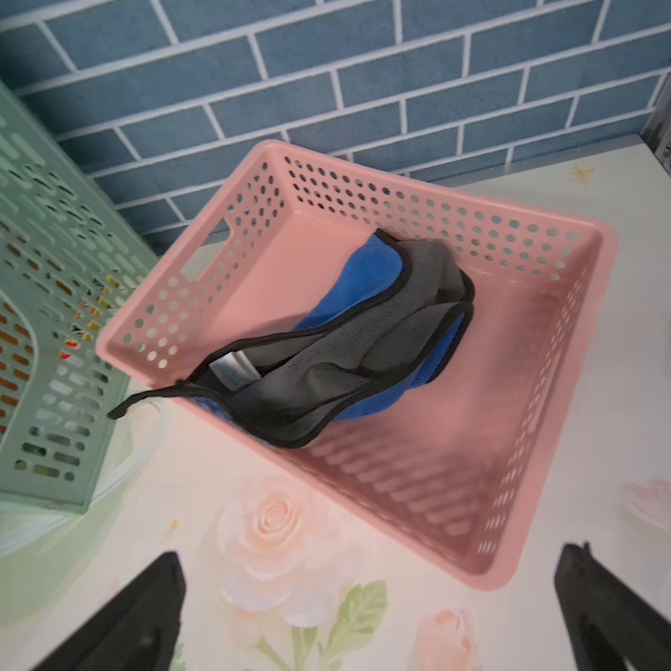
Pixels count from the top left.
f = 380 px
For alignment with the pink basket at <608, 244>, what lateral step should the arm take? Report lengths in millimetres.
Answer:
Approximately 182 millimetres to the right.
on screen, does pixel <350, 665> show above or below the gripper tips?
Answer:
Pixel <350, 665> appears below the gripper tips in the 2D image.
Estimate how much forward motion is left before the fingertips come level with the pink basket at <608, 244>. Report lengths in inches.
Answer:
About 8.7 inches along the axis.
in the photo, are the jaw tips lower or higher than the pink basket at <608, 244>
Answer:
In the photo, the jaw tips appear lower than the pink basket at <608, 244>.
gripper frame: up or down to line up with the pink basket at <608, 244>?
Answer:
You'd move up.
